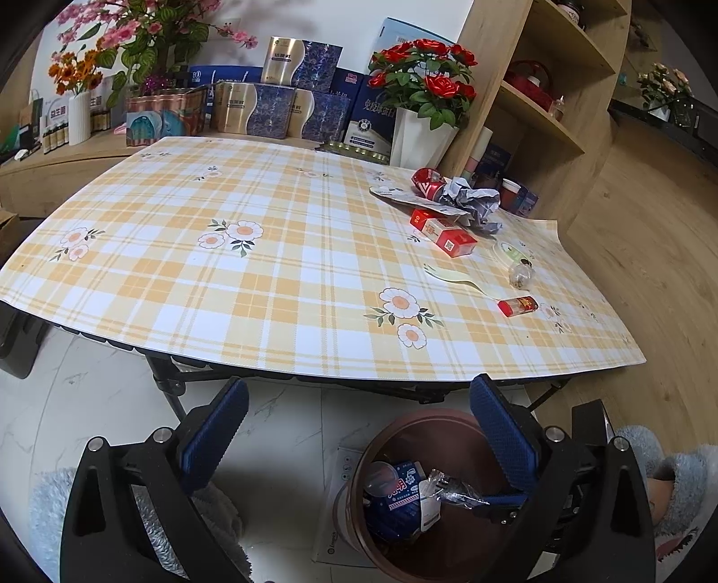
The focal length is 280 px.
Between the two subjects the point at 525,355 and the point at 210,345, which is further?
the point at 525,355

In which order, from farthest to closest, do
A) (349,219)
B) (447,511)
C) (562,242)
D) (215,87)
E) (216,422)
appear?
(562,242)
(215,87)
(447,511)
(349,219)
(216,422)

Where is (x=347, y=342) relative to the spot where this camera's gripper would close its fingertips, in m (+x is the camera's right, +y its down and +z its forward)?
(-0.007, -0.002, 0.071)

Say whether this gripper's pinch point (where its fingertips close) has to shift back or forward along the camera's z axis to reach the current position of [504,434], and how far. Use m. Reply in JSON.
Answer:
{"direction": "back", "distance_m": 0.055}

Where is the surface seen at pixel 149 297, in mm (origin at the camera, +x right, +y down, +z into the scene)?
(-161, -1, 170)

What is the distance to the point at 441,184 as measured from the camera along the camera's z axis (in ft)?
1.481

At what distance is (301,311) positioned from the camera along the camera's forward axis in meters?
0.210

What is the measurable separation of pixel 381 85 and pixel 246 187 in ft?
1.695

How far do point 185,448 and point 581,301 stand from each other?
2.144 ft

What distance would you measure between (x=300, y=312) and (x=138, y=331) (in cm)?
12.6

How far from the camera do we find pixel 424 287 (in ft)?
0.932

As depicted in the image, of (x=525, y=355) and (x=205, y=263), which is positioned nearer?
(x=205, y=263)

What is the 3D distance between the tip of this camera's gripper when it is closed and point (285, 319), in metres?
0.089

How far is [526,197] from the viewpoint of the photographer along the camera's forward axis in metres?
0.808

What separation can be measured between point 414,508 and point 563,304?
0.448 metres

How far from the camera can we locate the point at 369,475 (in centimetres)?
40.5

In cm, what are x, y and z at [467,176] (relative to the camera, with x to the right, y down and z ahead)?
(32.4, -35.5, 70.6)

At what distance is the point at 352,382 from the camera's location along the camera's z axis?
7.34 inches

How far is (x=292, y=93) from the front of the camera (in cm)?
61.2

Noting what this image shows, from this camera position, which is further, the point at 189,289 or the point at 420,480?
the point at 420,480

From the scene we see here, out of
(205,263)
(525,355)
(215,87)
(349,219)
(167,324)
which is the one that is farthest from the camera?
(215,87)

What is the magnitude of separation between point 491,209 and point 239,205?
41.8 centimetres

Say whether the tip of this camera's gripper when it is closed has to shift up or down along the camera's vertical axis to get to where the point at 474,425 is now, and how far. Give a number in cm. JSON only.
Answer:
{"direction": "down", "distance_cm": 15.6}

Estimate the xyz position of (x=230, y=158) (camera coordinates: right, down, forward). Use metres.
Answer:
(-0.226, -0.251, 0.412)

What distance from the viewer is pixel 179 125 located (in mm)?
489

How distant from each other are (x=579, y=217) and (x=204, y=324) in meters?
1.120

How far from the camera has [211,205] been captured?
0.283 metres
